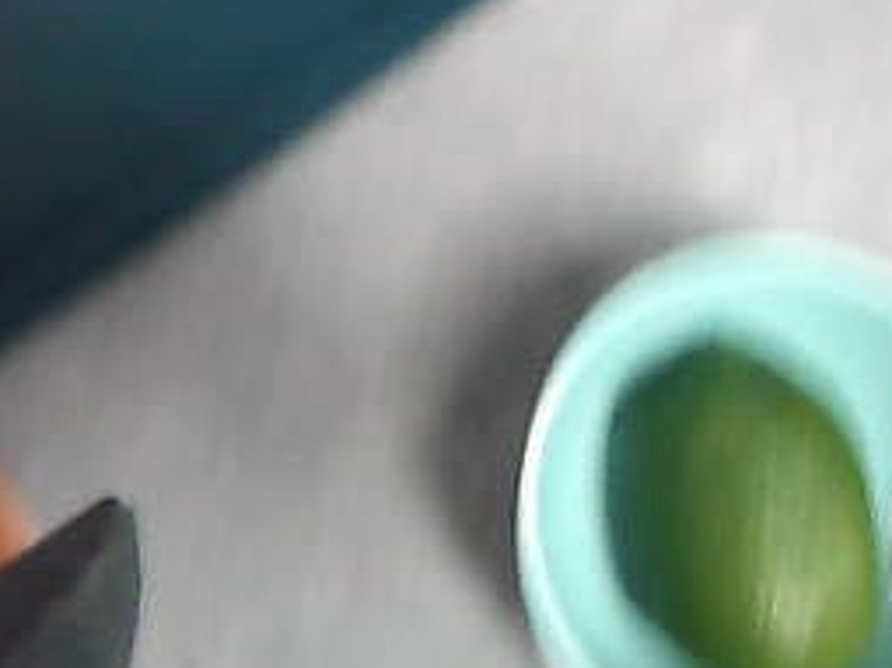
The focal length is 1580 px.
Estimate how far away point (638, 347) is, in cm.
37.8
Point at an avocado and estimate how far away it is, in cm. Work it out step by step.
Pixel: (743, 522)
Edge pixels: (626, 389), (865, 650)
Span in the image = √((865 - 626)² + (650 - 389)²) = 354 px
Physical span ≈ 7.8 cm
Distance from the camera = focal length · physical span / span in the image = 1580 · 7.8 / 354 = 34.8 cm
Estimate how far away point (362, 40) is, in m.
0.409
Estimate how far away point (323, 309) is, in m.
0.385
